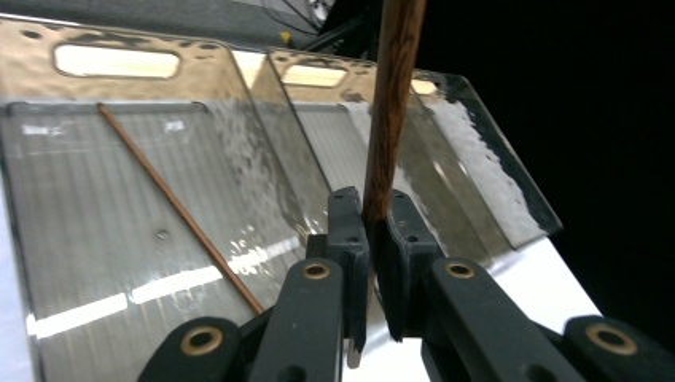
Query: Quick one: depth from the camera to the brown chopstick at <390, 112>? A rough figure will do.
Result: 3 inches
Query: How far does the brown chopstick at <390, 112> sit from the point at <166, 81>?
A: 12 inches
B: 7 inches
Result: A: 12 inches
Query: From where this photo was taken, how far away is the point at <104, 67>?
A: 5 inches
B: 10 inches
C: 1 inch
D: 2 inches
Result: B: 10 inches
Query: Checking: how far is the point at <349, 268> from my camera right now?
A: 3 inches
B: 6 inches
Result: A: 3 inches
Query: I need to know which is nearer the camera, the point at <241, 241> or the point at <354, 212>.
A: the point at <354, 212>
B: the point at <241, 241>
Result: A: the point at <354, 212>
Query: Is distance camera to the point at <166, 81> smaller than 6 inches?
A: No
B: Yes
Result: A: No
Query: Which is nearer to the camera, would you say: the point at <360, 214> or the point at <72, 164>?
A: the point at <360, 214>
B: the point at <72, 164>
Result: A: the point at <360, 214>
